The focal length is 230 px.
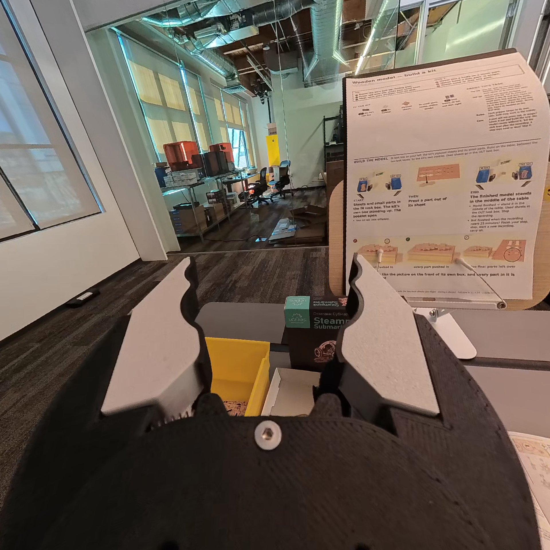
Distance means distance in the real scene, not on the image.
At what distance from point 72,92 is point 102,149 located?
1.781ft

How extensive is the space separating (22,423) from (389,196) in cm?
201.3

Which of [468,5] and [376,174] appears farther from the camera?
[468,5]

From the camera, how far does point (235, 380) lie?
457mm

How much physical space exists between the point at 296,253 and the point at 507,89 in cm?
249.2

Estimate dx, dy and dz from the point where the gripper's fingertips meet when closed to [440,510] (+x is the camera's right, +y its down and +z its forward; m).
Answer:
(0.029, 0.055, -0.113)

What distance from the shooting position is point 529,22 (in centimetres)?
256.8

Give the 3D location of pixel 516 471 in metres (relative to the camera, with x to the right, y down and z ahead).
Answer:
(0.050, 0.041, 0.048)

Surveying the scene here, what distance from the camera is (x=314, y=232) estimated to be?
3.052m

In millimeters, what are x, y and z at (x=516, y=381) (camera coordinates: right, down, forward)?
(414, 184, 396)

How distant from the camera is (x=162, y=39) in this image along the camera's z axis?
380.5cm

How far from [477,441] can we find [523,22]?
15.222 feet

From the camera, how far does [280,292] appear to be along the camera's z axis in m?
2.092

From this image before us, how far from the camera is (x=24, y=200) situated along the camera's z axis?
82.97 inches

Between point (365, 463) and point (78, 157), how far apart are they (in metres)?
3.552

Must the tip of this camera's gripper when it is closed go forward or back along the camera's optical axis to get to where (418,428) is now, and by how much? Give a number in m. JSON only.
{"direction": "back", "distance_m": 0.098}

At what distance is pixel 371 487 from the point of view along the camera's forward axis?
0.043 meters

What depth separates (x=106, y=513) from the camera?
40 millimetres

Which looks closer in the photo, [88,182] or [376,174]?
[376,174]

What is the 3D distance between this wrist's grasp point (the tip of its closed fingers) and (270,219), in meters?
4.505

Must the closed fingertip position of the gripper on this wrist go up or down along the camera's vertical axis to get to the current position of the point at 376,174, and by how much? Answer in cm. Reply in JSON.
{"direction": "up", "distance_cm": 15.9}

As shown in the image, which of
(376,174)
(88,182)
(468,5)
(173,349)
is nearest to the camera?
(173,349)

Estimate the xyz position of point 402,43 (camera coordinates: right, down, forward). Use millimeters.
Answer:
(1672, -3031, 3023)

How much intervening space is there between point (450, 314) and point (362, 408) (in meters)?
0.629

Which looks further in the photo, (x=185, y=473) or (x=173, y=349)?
(x=173, y=349)

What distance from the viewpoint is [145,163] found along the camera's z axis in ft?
9.795

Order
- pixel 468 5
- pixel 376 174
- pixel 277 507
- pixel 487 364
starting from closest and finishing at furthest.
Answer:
pixel 277 507 < pixel 376 174 < pixel 487 364 < pixel 468 5
